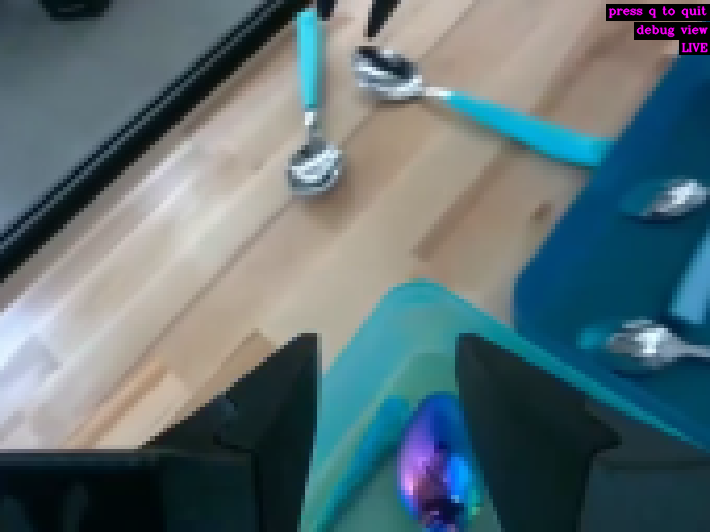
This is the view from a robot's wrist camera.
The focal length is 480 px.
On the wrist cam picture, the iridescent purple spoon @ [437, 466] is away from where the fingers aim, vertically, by 0.102 metres down.
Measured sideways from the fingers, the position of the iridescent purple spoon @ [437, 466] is 0.032 metres to the right.
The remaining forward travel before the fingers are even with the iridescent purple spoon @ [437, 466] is 0.077 metres.
